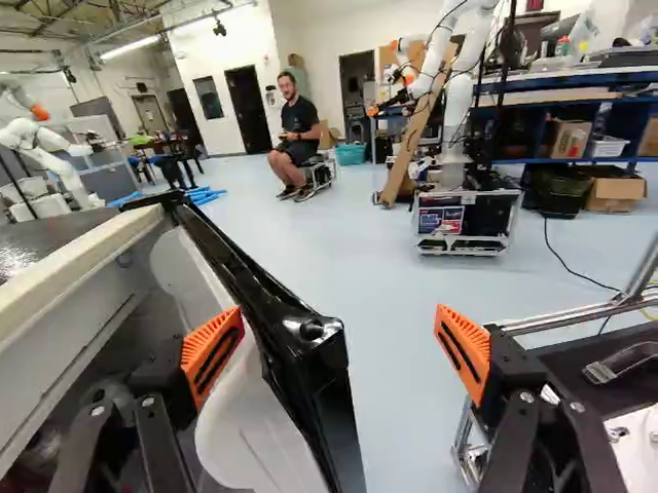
The depth at pixel (388, 197) is 2.4 m.
In this image, the depth of the floor at (396, 329) is roughly 1.2 m.
Measured from the camera, pixel (382, 442) is 0.8 m away.
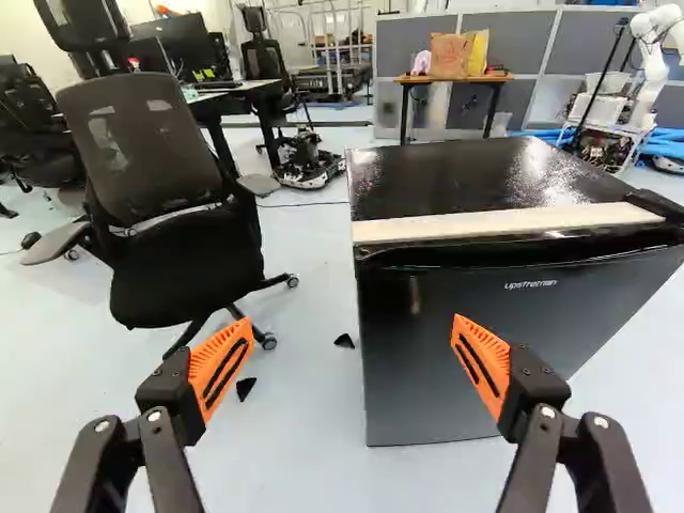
The depth at the pale strip at (502, 224) is 0.3 m.
In this image, the depth of the black fridge at (502, 321) is roughly 0.4 m.
Measured from the camera, pixel (398, 387) is 0.5 m away.
